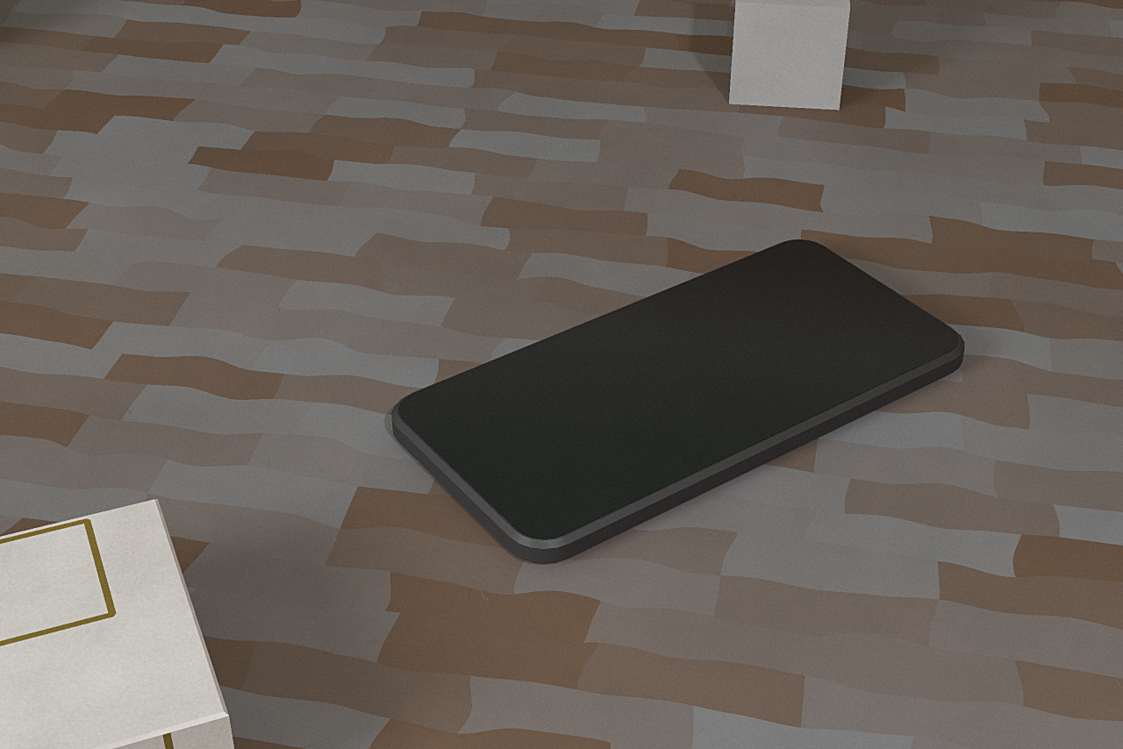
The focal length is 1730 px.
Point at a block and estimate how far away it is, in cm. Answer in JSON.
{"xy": [789, 53], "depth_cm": 62.7}
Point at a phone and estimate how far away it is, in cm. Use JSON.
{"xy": [670, 396], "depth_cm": 48.4}
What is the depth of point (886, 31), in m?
0.693
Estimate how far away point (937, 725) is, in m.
0.397
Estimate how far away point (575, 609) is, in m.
0.428
